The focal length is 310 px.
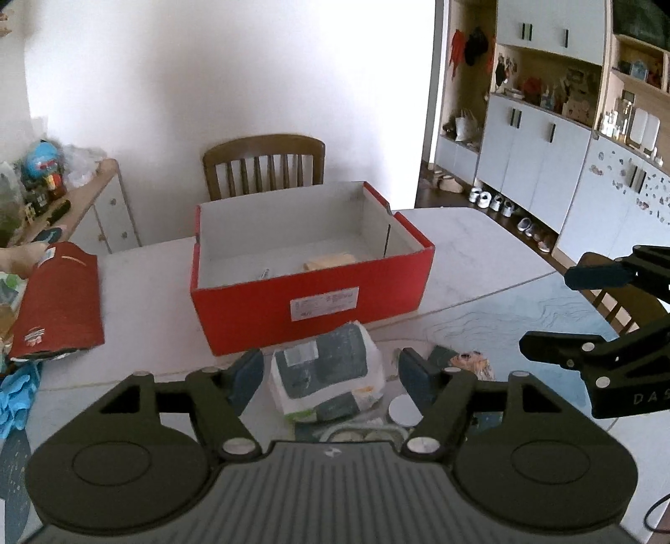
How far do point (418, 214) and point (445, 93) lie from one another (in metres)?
2.71

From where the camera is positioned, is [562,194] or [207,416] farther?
[562,194]

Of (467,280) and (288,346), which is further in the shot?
(467,280)

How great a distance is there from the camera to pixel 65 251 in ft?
1.35

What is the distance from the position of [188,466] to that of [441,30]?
10.840ft

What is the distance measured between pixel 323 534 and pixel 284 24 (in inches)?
48.54

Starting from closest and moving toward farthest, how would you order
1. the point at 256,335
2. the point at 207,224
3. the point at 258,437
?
the point at 258,437, the point at 256,335, the point at 207,224

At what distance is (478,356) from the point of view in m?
0.34

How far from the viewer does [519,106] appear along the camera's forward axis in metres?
1.79

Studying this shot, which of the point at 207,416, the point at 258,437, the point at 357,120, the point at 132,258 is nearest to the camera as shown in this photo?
the point at 207,416

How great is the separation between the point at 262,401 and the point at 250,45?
110.2 centimetres

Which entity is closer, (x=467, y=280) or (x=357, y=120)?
(x=467, y=280)

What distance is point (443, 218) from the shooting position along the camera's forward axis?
648 millimetres

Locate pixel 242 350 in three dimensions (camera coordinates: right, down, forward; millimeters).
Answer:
(-109, 89, 369)

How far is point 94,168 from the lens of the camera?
32.41 inches

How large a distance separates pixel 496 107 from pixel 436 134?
861 millimetres

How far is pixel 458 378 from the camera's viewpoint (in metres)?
0.09

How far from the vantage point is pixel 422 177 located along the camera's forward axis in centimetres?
282.2

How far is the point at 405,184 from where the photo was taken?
142.6 centimetres

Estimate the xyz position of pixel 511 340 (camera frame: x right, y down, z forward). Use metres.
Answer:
(0.256, 0.087, 0.388)

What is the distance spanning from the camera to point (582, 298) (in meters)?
0.45

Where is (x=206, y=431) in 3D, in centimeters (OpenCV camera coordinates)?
(-3.0, 3.7, 6.6)

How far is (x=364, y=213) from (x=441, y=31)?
2869 mm
